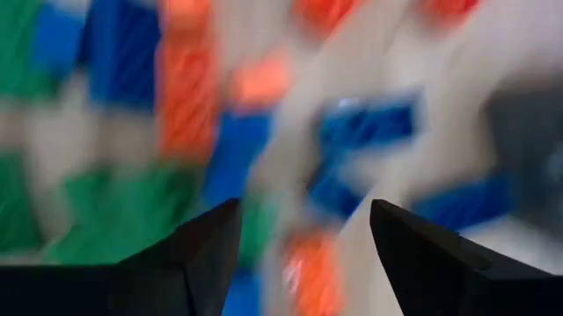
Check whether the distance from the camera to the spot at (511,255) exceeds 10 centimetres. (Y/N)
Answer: Y
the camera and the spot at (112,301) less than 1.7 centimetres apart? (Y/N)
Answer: N
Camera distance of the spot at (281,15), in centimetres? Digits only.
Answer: 18.7
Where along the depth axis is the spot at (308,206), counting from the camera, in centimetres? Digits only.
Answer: 20.6
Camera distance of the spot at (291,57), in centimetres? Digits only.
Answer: 19.1
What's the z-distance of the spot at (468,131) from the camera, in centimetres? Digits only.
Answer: 21.5
